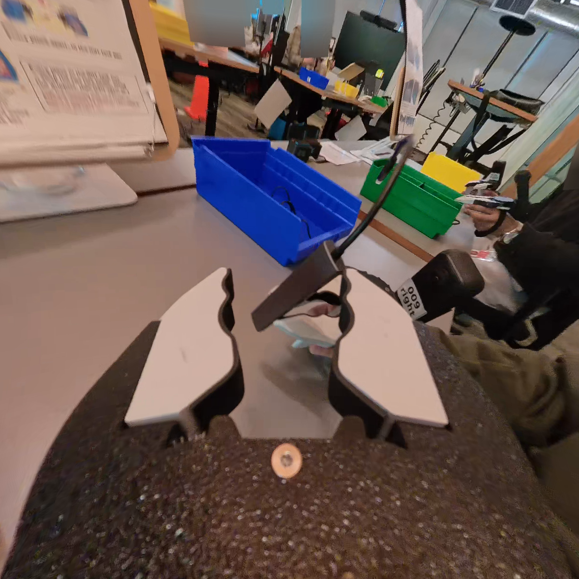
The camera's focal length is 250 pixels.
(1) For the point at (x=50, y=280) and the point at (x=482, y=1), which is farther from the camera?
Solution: The point at (x=482, y=1).
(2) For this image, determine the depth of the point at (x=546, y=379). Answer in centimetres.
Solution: 31.8 cm.
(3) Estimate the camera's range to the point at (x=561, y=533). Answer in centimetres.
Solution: 21.0 cm.
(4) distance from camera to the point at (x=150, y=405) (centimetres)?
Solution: 6.3 cm.
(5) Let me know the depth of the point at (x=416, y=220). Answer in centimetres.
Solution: 75.1 cm.
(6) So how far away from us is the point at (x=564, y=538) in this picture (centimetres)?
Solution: 20.7 cm.
